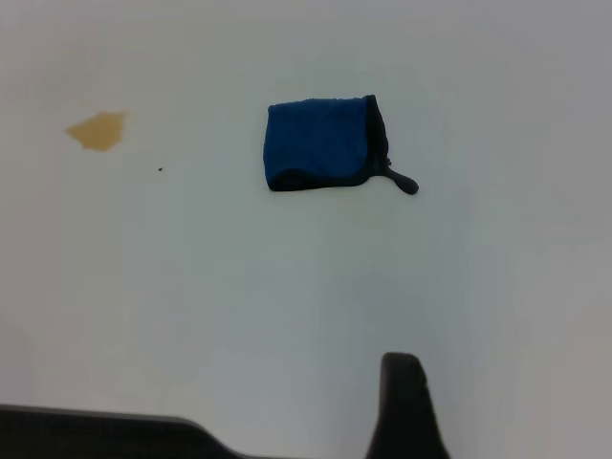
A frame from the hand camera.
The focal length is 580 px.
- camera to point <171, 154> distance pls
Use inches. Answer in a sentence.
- That's 24.0 inches.
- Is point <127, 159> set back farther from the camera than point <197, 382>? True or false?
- True.
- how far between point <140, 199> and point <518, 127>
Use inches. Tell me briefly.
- Around 15.6 inches.
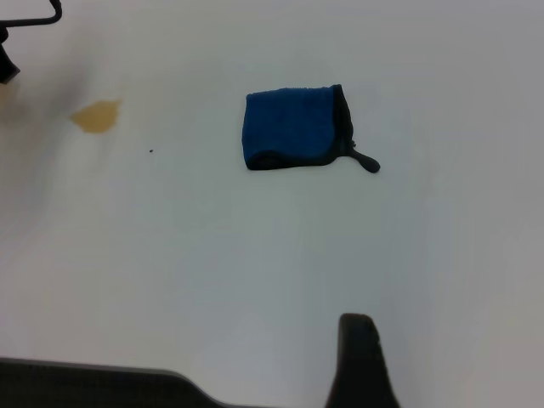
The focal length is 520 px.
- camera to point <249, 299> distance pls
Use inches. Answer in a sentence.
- That's 19.8 inches.
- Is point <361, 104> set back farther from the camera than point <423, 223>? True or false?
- True.
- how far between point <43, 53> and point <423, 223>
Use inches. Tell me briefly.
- Around 21.0 inches.
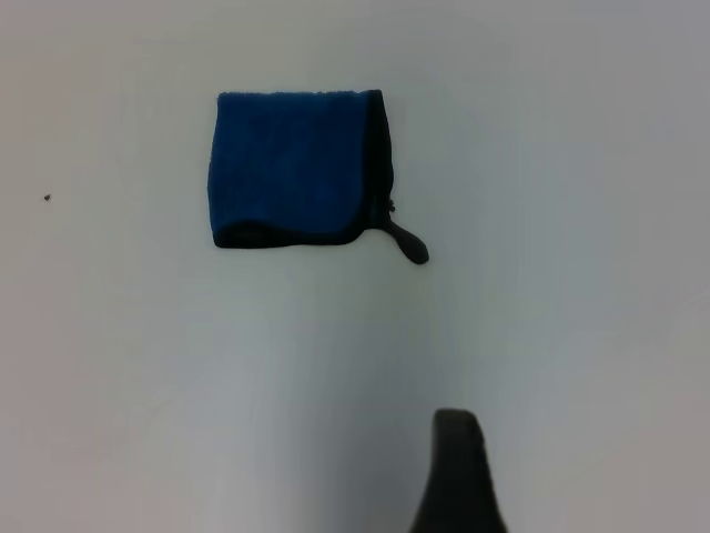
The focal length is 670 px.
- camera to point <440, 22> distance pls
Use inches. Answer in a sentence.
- That's 20.4 inches.
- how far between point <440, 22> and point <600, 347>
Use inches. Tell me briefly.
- Around 10.6 inches.
